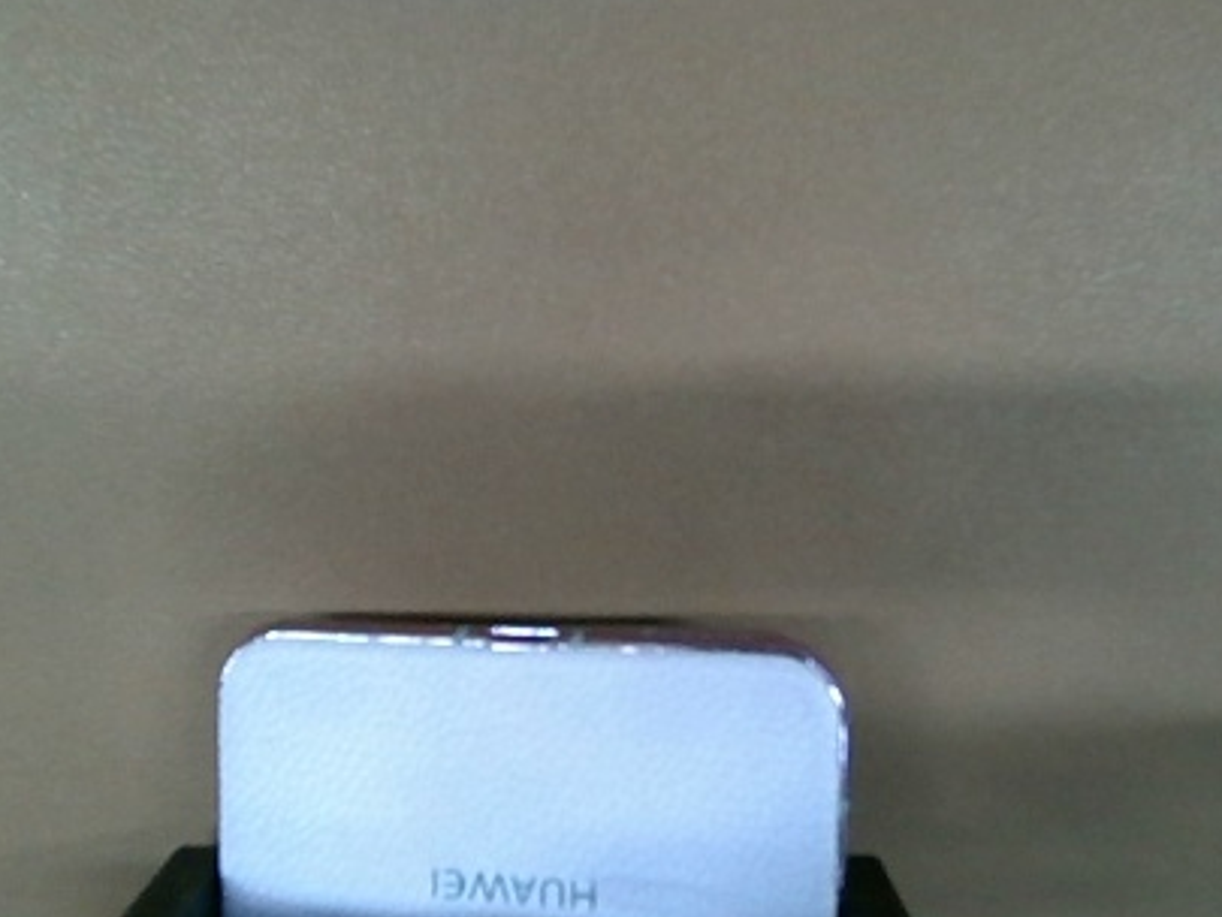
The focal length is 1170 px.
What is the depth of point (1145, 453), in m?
0.157
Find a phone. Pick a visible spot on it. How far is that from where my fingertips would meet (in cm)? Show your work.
Where the fingertips would meet: pixel (540, 897), depth: about 16.4 cm
Phone: pixel (532, 858), depth: about 13.2 cm
Ahead = object depth - fingertip depth = 13.2 - 16.4 = -3.2 cm
Right of the fingertips: about 0.1 cm
Down from the fingertips: about -1.6 cm
Straight-line distance = sqrt(ahead^2 + right^2 + down^2) = sqrt((-3.2)^2 + 0.1^2 + (-1.6)^2) = 3.6 cm
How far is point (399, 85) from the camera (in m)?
0.147
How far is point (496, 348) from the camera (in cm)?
15.1
